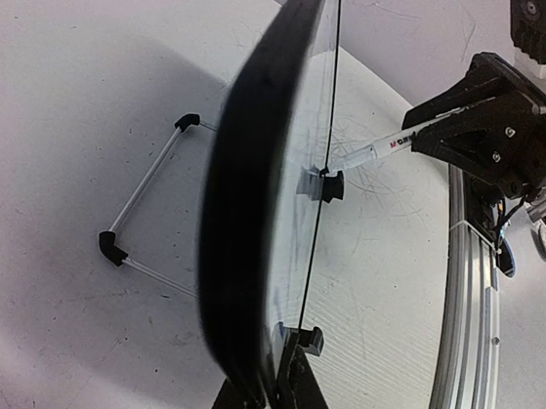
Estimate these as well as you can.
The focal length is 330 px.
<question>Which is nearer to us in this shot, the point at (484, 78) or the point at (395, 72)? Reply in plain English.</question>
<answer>Of the point at (484, 78) and the point at (395, 72), the one in front from the camera's view is the point at (484, 78).</answer>
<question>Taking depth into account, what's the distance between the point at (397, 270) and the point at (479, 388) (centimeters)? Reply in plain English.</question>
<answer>The actual distance between the point at (397, 270) and the point at (479, 388) is close to 17.4 centimetres.</answer>
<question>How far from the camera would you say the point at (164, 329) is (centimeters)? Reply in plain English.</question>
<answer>Looking through the camera, the point at (164, 329) is about 19.9 centimetres away.</answer>
